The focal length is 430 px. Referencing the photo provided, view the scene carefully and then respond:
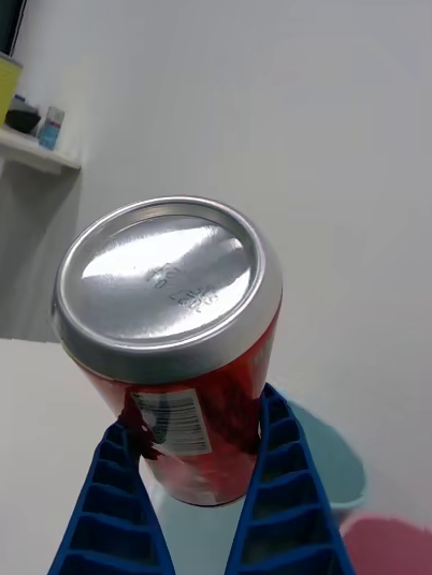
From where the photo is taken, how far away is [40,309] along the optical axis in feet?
4.76

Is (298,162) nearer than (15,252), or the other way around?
(298,162)

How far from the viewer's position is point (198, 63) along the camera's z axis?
0.87 metres

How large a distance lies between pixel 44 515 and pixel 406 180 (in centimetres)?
55.3

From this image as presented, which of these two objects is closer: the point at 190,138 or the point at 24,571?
the point at 24,571

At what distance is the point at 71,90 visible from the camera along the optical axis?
155.7cm

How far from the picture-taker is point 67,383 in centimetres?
72.0

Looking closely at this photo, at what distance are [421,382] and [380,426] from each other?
0.219 ft

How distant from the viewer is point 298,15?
652 millimetres

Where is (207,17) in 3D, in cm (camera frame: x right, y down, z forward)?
(-1.7, -55.5, 86.4)

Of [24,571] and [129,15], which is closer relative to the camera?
[24,571]

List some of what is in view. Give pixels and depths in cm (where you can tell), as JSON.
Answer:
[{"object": "blue bin", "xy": [335, 466], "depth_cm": 41.3}, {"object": "can", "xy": [175, 341]}]

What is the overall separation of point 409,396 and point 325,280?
17.0cm

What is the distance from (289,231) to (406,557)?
400 millimetres

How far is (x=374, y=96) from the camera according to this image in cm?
52.5

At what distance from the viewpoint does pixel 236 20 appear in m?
0.78

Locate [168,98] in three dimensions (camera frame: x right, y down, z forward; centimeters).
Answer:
(-10.8, -42.7, 94.6)

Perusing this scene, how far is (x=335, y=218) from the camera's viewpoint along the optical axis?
0.54 meters
